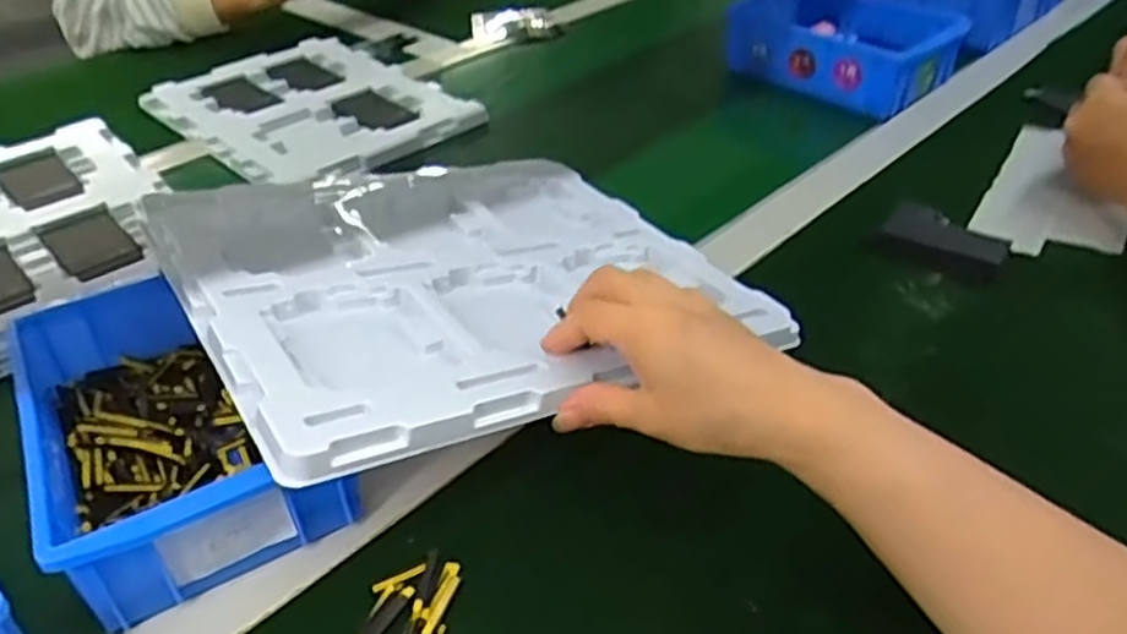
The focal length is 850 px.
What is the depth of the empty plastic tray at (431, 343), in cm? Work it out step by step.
Edge pixels: (256, 447), (779, 302)
Real size ≈ 33.9 cm
Apparent size = √((779 − 256)² + (447 − 302)²) = 543 px
Distance from the camera = focal length × real size ÷ apparent size = 850 × 33.9 ÷ 543 = 53.1 cm
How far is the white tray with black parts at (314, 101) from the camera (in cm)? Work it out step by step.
Edge pixels: (140, 97), (488, 117)
Real size ≈ 35.2 cm
Apparent size = √((488 − 140)² + (117 − 97)²) = 349 px
Distance from the camera = focal length × real size ÷ apparent size = 850 × 35.2 ÷ 349 = 85.7 cm
